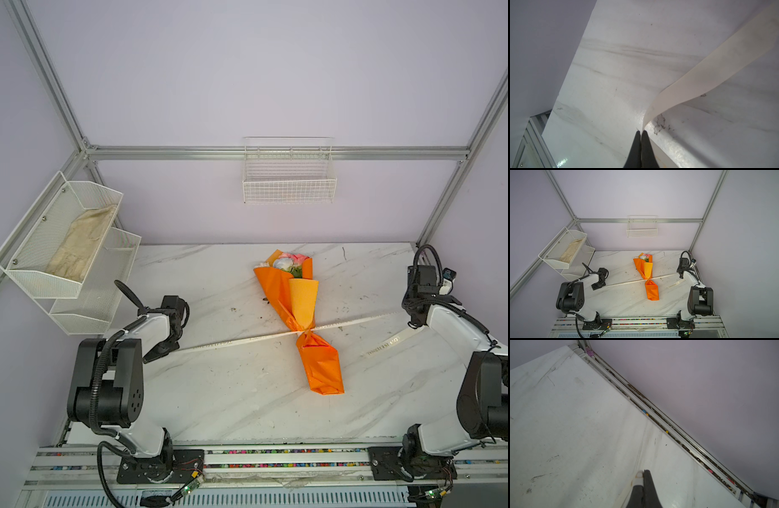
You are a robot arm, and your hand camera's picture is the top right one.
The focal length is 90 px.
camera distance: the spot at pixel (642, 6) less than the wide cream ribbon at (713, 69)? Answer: no
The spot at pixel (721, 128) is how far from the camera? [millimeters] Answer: 87 mm
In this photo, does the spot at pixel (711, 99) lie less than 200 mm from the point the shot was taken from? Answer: yes
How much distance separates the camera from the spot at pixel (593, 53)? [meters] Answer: 0.147 m
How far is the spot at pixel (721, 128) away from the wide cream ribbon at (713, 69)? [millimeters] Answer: 51 mm
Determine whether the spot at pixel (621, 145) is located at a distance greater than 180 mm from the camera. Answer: no
